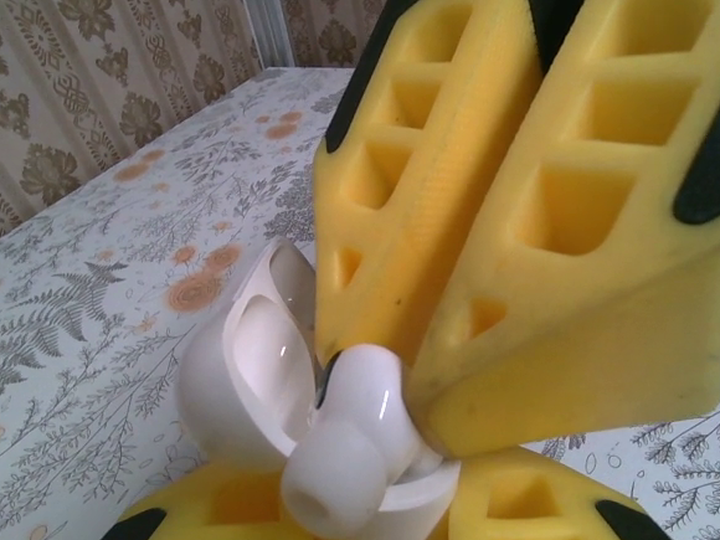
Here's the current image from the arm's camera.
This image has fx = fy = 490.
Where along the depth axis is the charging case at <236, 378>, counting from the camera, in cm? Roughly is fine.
5 centimetres.
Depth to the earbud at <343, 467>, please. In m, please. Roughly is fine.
0.05 metres.
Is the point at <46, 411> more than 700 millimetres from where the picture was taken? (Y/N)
N.
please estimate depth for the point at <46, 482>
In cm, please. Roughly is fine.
27 centimetres.
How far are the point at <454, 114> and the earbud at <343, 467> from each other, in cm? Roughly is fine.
5 centimetres.
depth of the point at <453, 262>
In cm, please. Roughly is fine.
7 centimetres.
